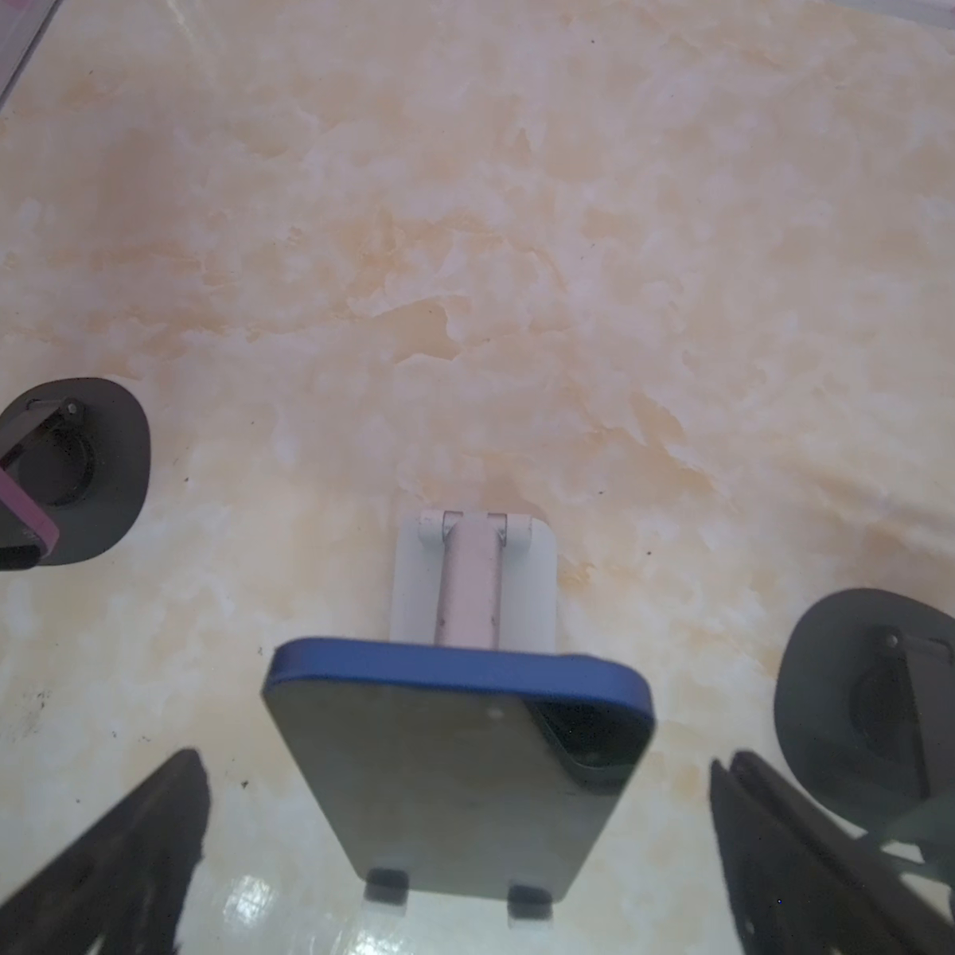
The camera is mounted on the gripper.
> What translation, in cm, carries the fingertip point onto the blue-edged phone? Express it along the camera axes: x forward, y right, z up.
(1.2, 0.2, -0.1)
